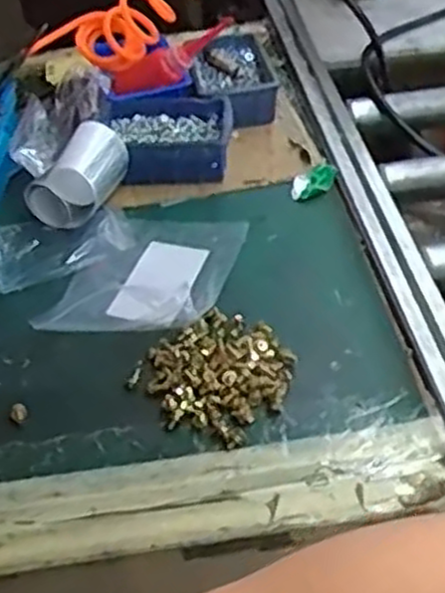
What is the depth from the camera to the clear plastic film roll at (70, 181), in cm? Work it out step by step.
Edges: (117, 134), (42, 222)
True span across the line of sight: about 11.6 cm
Apparent span = sqrt((117 - 42)^2 + (222 - 134)^2) = 116 px
Focal length: about 770 px
Depth = focal length * true span / apparent span = 770 * 11.6 / 116 = 77.0 cm
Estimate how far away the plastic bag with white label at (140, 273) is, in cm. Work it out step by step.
Edges: (30, 323), (248, 224)
True span across the line of sight: about 21.7 cm
Apparent span = sqrt((248 - 30)^2 + (323 - 224)^2) = 239 px
Depth = focal length * true span / apparent span = 770 * 21.7 / 239 = 69.9 cm
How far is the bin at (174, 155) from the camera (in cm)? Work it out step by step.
Edges: (105, 121), (233, 121)
True span across the line of sight: about 13.7 cm
Apparent span = 233 - 105 = 128 px
Depth = focal length * true span / apparent span = 770 * 13.7 / 128 = 82.4 cm
